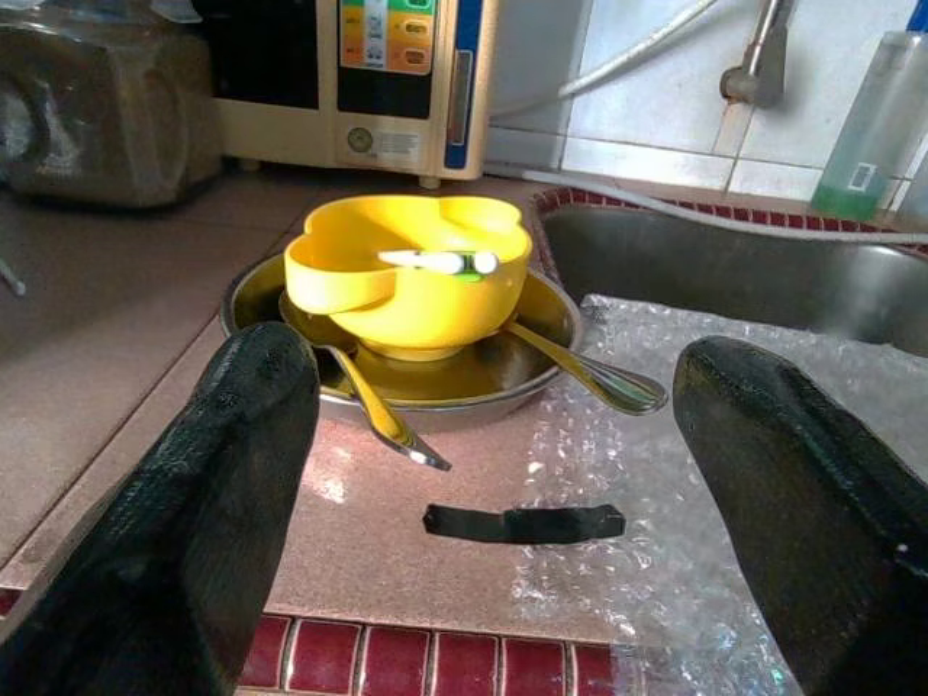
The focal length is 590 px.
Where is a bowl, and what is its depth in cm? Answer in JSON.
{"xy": [408, 312], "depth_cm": 23.4}
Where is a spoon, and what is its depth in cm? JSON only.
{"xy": [387, 419], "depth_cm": 18.9}
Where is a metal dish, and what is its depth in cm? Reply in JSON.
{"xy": [490, 380], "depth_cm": 25.3}
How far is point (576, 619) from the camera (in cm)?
16.8
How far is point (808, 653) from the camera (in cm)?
7.0
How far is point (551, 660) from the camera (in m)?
0.161
